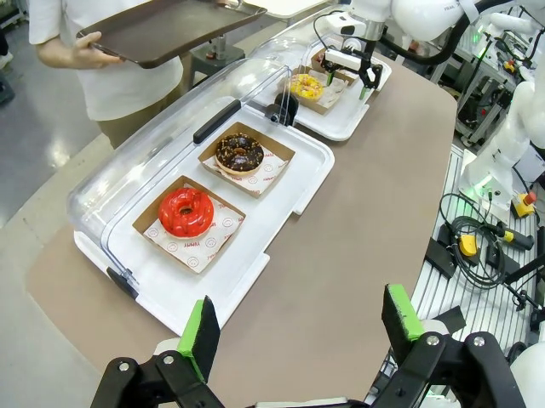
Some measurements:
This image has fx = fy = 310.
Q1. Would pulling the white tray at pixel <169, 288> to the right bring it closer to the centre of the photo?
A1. yes

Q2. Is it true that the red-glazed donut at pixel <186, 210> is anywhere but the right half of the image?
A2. yes

